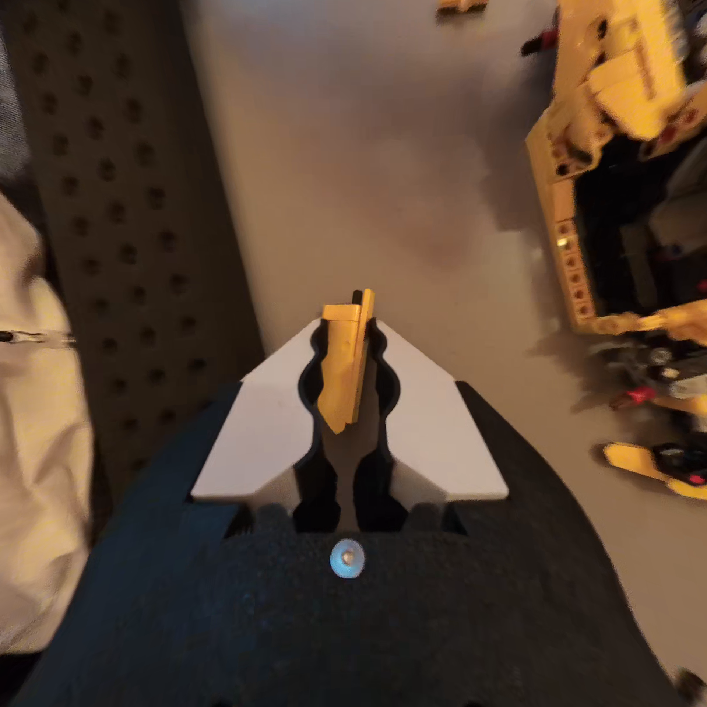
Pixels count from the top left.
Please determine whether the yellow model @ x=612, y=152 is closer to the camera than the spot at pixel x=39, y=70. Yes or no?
Yes.
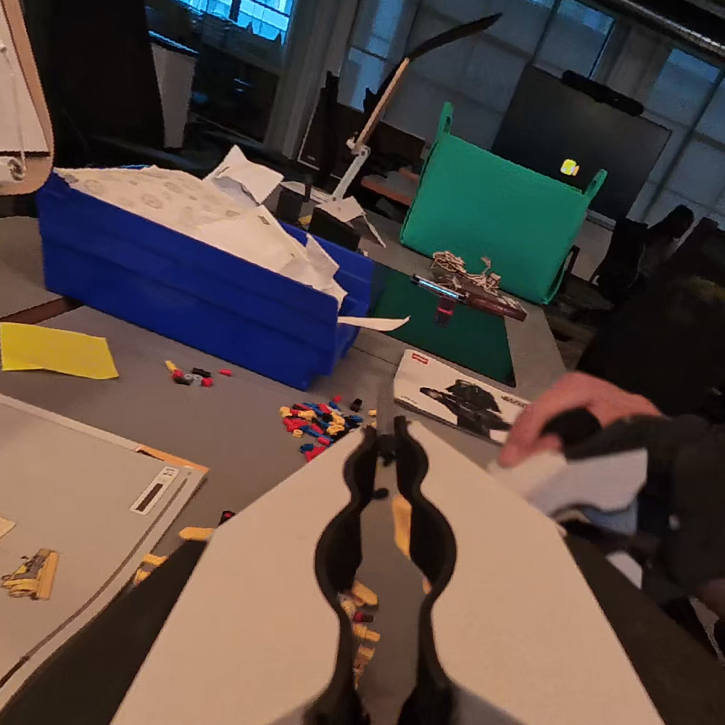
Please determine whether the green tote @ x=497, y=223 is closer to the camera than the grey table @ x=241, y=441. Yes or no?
No.
